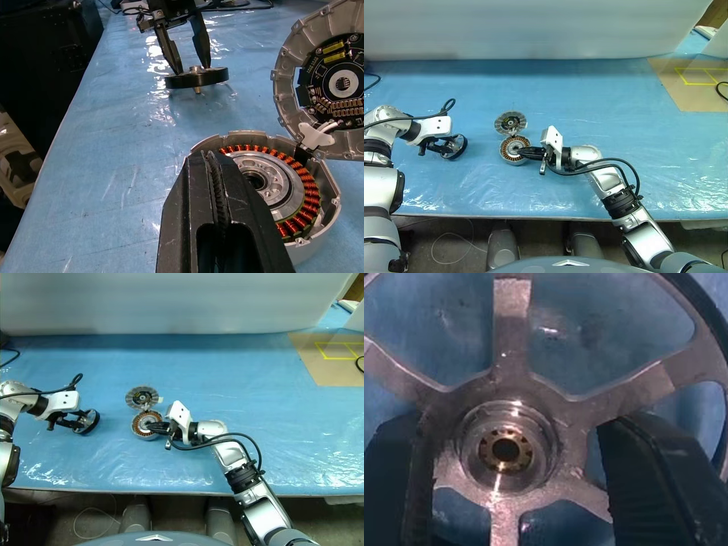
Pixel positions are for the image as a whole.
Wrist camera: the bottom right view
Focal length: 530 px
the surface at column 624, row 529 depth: 9.1cm
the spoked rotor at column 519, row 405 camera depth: 9.8cm
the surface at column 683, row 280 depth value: 10.0cm
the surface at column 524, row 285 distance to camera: 9.7cm
